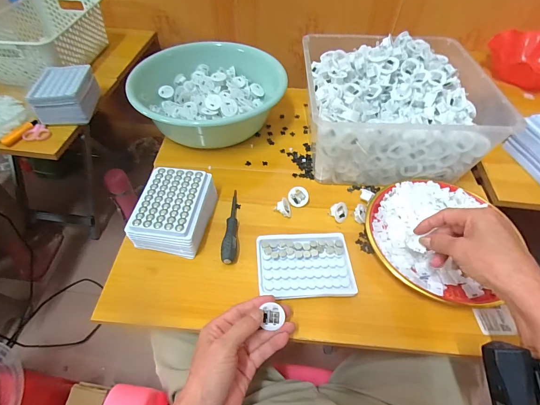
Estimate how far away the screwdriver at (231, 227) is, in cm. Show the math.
Edges: (234, 191), (232, 264)
True size across the view ≈ 11.6 cm
Apparent size = √((234 - 232)² + (264 - 191)²) = 73 px
Focal length ≈ 310 px
Distance from the camera = focal length · true size / apparent size = 310 · 11.6 / 73 = 49.3 cm
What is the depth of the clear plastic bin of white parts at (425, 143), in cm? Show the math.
Edges: (309, 117), (522, 117)
True size across the view ≈ 39.3 cm
Apparent size = 522 - 309 = 213 px
Distance from the camera = focal length · true size / apparent size = 310 · 39.3 / 213 = 57.2 cm
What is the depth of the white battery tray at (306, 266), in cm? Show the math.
Edges: (257, 268), (351, 264)
True size across the view ≈ 13.7 cm
Apparent size = √((351 - 257)² + (268 - 264)²) = 94 px
Distance from the camera = focal length · true size / apparent size = 310 · 13.7 / 94 = 45.2 cm
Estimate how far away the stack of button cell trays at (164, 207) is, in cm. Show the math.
Edges: (192, 169), (158, 251)
True size across the view ≈ 13.9 cm
Apparent size = √((192 - 158)² + (251 - 169)²) = 89 px
Distance from the camera = focal length · true size / apparent size = 310 · 13.9 / 89 = 48.4 cm
